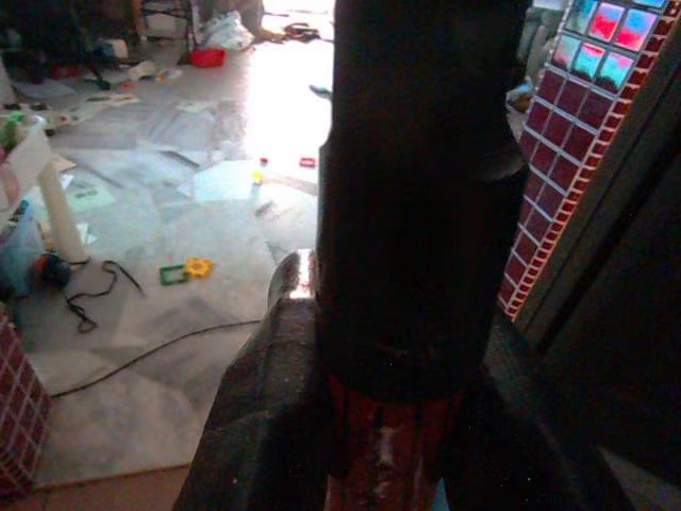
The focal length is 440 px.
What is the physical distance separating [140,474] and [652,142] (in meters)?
1.02

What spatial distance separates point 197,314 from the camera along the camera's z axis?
1.11 m

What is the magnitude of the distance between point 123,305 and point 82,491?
0.45 metres

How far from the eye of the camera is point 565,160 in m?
0.67

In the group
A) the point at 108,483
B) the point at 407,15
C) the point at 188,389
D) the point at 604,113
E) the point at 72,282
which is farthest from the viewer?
the point at 72,282

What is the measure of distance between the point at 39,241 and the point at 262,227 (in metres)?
0.61

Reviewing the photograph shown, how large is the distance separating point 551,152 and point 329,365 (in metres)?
0.75

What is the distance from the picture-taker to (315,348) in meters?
0.06

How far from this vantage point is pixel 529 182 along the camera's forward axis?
0.75 metres

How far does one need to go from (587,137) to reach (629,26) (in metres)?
0.14

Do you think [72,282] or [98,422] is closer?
[98,422]

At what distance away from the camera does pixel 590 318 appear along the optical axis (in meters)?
0.82

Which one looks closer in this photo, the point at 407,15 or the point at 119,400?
the point at 407,15

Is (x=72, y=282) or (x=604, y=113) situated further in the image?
(x=72, y=282)

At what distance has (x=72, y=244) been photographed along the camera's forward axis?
115.0 centimetres

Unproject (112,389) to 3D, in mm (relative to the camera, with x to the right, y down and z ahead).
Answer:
(-488, 291, 922)

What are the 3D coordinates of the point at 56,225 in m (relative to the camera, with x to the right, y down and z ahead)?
(-0.725, -0.072, 1.104)

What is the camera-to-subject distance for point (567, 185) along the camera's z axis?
26.42 inches

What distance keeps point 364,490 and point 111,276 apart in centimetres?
127.1

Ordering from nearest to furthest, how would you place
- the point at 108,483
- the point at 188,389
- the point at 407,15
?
the point at 407,15 < the point at 108,483 < the point at 188,389

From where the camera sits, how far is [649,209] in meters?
0.68

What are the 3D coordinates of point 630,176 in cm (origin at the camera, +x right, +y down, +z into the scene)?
(44.3, -11.8, 65.5)

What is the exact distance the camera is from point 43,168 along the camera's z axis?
1.01m
